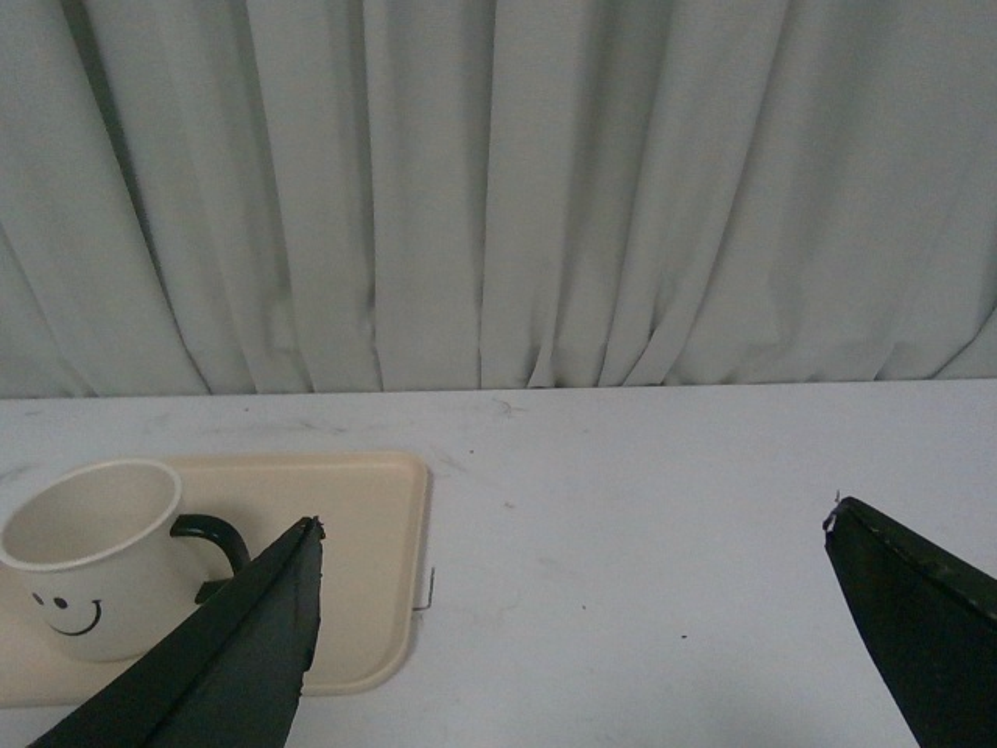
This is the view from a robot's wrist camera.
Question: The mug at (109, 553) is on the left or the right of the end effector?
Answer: Left

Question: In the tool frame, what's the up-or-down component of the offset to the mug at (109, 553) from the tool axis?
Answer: Down: 17.7 centimeters

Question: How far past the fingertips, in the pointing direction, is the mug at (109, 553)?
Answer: 16.4 centimeters

